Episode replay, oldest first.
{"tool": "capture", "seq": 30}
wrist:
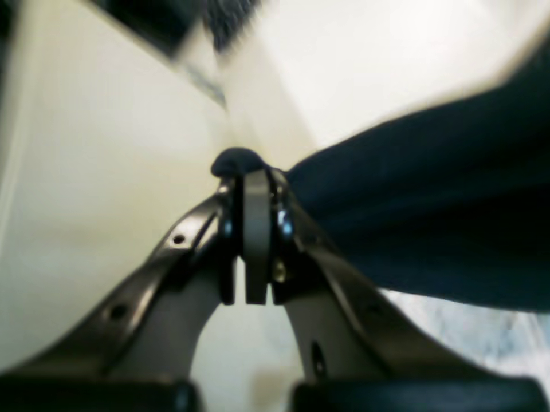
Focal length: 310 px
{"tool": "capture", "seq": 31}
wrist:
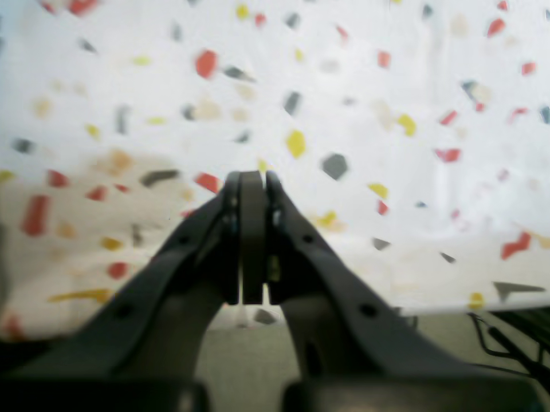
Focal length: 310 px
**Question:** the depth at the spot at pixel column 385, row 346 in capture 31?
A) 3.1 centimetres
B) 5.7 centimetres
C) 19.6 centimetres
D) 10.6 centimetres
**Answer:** B)

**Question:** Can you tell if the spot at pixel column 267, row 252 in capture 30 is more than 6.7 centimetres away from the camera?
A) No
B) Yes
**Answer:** B)

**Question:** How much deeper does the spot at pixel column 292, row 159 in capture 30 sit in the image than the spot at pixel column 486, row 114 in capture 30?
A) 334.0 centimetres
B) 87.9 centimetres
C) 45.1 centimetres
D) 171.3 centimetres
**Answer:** C)

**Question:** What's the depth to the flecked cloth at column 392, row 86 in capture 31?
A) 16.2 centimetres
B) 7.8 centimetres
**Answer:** A)

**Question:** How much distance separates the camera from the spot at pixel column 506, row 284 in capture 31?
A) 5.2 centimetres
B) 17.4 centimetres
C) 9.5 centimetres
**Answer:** B)

